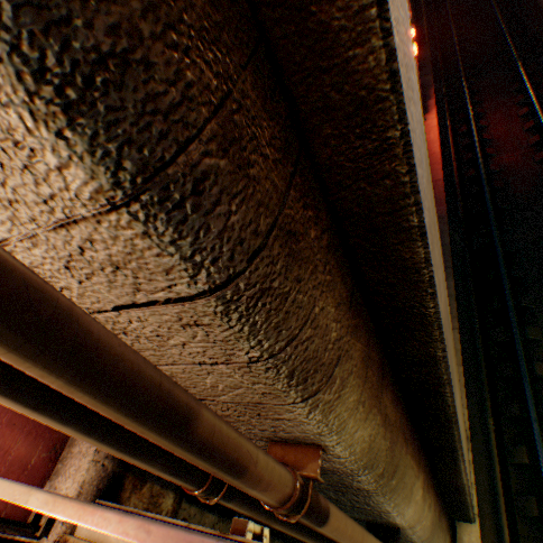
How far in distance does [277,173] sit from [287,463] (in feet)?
4.91

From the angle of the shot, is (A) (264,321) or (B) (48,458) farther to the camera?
(B) (48,458)

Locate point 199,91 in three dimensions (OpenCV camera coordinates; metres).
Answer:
(-0.18, -0.44, 0.92)

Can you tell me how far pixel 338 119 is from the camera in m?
1.44

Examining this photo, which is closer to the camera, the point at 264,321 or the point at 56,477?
the point at 264,321

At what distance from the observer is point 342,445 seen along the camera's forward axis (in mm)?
2004

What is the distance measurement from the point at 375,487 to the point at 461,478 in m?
2.65

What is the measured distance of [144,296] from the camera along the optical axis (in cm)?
117

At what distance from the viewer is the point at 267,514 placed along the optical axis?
250 centimetres

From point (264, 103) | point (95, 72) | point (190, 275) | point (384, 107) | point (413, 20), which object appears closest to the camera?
point (95, 72)

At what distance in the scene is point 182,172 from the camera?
2.96ft

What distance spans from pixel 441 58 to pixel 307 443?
81.6ft

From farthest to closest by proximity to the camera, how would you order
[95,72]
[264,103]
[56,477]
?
[56,477] > [264,103] > [95,72]

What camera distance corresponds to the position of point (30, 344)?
2.51 feet

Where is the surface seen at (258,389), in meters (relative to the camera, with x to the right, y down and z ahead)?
(-0.06, 0.54, 1.57)

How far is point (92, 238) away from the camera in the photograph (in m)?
0.99

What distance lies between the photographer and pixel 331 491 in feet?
9.75

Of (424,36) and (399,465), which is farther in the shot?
(424,36)

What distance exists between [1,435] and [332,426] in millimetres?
2411

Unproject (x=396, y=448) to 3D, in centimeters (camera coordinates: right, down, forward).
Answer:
(94, 133, 264)

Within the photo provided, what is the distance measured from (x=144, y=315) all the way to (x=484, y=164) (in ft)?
52.0

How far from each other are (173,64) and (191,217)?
0.34 metres

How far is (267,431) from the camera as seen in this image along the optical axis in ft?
6.64
